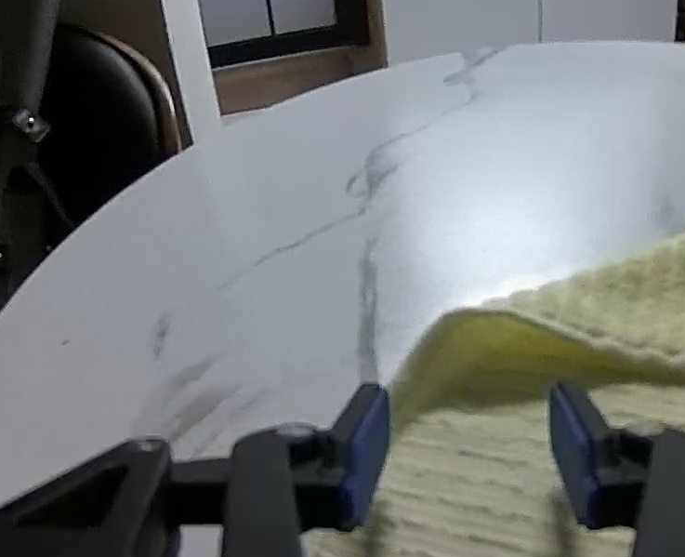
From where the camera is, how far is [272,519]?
80 millimetres

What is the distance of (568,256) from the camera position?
9.44 inches

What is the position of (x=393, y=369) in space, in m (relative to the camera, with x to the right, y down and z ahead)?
(0.015, 0.028, 0.210)

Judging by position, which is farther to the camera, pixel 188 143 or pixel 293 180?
pixel 188 143

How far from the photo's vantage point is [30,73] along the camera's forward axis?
0.548 meters

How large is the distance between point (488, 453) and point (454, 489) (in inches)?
0.57

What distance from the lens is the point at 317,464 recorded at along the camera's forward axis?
0.377ft

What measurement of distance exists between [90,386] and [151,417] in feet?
0.101

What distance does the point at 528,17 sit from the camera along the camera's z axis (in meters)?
1.928

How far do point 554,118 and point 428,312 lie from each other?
0.159m

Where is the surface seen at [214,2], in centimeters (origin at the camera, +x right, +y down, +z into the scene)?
(-49.8, -99.0, 234.6)

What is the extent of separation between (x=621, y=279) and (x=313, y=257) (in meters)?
0.115

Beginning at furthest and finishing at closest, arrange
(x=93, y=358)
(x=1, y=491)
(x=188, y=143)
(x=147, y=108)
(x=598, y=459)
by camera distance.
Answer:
1. (x=188, y=143)
2. (x=147, y=108)
3. (x=93, y=358)
4. (x=1, y=491)
5. (x=598, y=459)

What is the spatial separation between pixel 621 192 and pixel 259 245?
0.494 ft

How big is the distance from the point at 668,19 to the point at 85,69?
6.411 ft

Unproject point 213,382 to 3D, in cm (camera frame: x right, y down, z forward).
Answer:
(-4.2, 3.3, 21.7)

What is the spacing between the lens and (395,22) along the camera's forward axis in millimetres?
1916

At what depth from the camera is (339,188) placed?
0.987 ft

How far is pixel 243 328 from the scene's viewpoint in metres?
0.235

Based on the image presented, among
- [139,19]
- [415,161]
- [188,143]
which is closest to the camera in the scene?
[415,161]

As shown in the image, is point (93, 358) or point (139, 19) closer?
point (93, 358)

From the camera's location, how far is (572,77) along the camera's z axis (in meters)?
0.368

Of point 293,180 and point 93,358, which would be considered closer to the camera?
point 93,358
